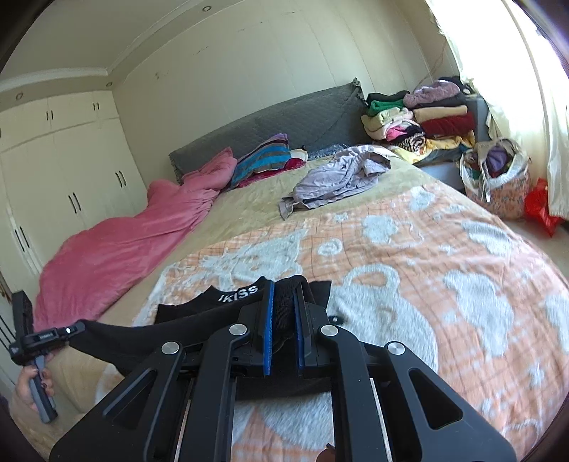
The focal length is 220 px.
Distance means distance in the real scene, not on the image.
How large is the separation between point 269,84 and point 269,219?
1805mm

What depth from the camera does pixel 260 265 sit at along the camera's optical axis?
0.553 meters

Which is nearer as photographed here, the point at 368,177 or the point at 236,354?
the point at 236,354

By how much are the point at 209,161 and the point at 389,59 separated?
7.401 feet

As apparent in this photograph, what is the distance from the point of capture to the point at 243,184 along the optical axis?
176.7 cm

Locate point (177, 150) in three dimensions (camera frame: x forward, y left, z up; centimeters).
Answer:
(217.1, 121.0, 95.1)

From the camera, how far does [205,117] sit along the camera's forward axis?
6.844 ft

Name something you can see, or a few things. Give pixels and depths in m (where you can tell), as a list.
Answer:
- crumpled lilac garment (338,174): 0.838 m
- full bag (496,182)

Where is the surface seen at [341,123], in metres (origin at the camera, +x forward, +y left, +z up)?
(1.774, -0.542, 1.004)

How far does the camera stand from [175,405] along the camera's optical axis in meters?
0.046

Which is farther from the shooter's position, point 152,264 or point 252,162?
point 252,162

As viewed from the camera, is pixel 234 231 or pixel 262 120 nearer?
pixel 234 231

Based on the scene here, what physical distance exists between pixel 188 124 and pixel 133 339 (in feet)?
8.433

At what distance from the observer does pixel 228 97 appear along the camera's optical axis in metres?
1.973

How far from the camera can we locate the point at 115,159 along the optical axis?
208.0cm

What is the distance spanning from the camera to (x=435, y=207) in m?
0.473

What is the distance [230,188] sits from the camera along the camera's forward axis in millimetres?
1867

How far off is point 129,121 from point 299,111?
7.559ft
